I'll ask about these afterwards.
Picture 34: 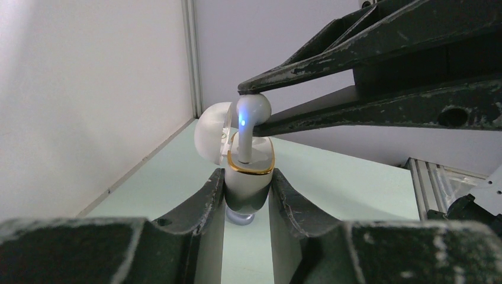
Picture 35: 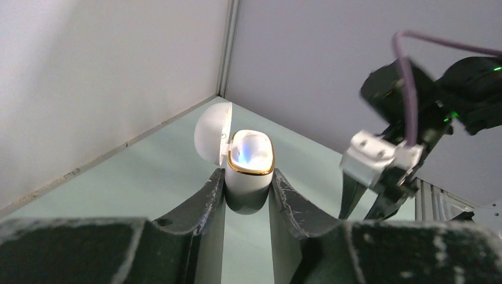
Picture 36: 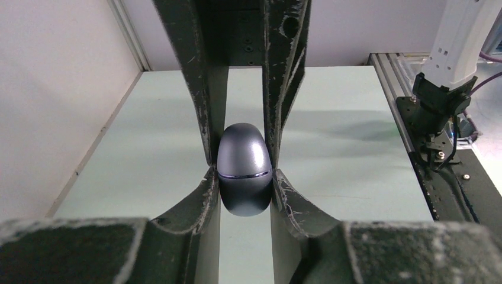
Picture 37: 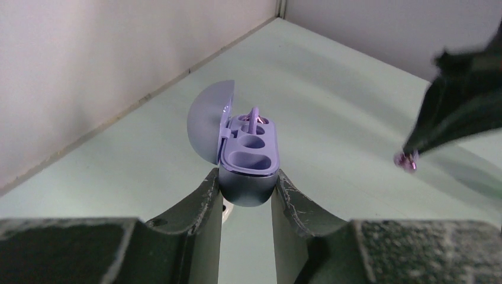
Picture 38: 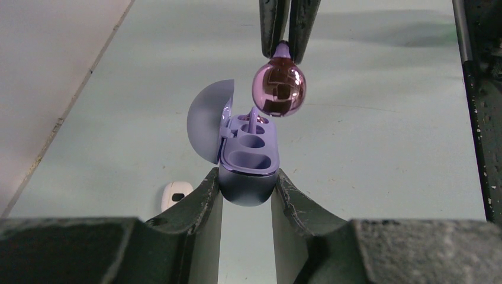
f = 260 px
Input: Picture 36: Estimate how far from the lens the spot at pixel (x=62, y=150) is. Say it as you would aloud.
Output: Twenty-two inches.
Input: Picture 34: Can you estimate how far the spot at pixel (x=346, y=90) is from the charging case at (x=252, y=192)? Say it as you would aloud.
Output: Three inches.
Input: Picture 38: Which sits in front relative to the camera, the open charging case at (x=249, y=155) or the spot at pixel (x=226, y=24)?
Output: The open charging case at (x=249, y=155).
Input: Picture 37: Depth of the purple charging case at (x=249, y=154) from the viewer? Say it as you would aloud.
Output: Five inches.
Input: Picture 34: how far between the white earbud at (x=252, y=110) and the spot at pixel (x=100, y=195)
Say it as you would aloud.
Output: Twenty-five inches.
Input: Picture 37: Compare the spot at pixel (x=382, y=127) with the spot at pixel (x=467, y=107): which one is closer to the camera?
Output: The spot at pixel (x=467, y=107).
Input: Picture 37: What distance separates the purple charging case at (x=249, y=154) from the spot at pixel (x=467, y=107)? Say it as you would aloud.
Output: Nine inches.
